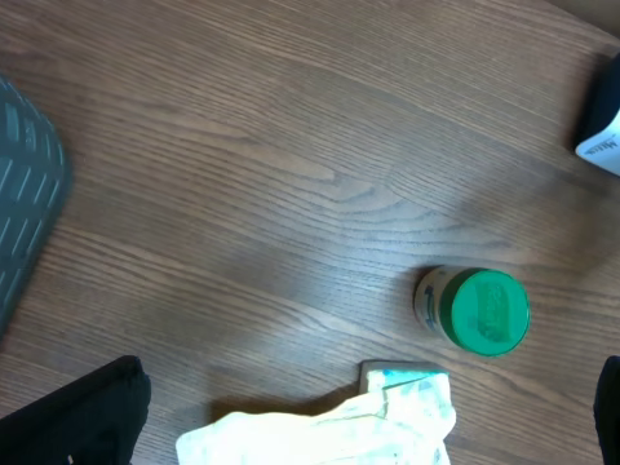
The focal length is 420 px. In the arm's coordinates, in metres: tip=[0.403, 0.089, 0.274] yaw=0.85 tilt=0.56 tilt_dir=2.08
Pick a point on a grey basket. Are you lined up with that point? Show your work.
Grey basket: pixel (3, 160)
Spot straight below the gripper: (285, 293)
Error right in the image ≈ -0.158 m
Error up in the image ≈ 0.080 m
Image right, in the arm's axes = (cos(yaw), sin(yaw)) = (cos(0.85), sin(0.85)) = (0.660, 0.751)
Image up, in the arm's axes = (-sin(yaw), cos(yaw)) = (-0.751, 0.660)
Move = error right × image right + error up × image up = -0.158 × (0.660, 0.751) + 0.080 × (-0.751, 0.660) = (-0.164, -0.066) m
New position = tip + move = (0.403, 0.089) + (-0.164, -0.066) = (0.239, 0.023) m
Distance to move = √((-0.164)² + (-0.066)²) = 0.177 m
Lined up (within 0.02 m)? 0.177 ≥ 0.02, so no
